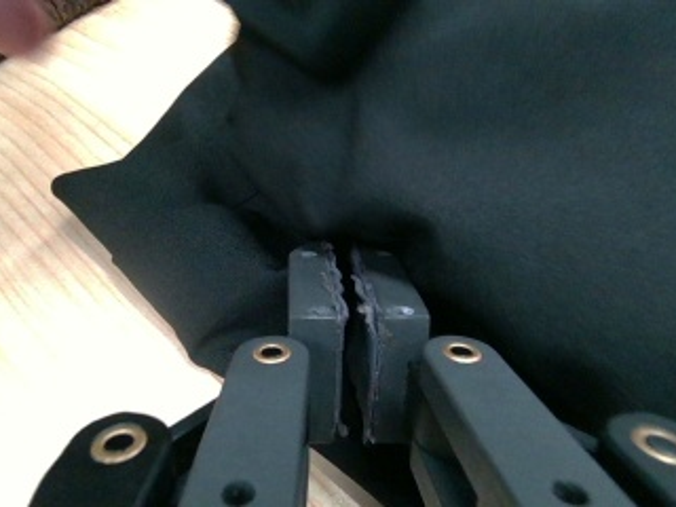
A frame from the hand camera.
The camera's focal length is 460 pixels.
* **the surface at (182,205) depth (inches):** 5.1
* **farther from camera (the surface at (140,58) vs the surface at (404,282)):** surface at (140,58)
* **Euclidean the surface at (74,129)–the surface at (182,205) (inches):** 2.7
* **the surface at (74,129) camera distance (inches):** 6.4
* **the surface at (546,421)-to-surface at (45,294) depth gap (inches):** 2.6
* **lens-to-surface at (170,148) distance (inches):** 5.6
* **direct distance the surface at (404,282)–the surface at (170,148) (inches):** 3.7
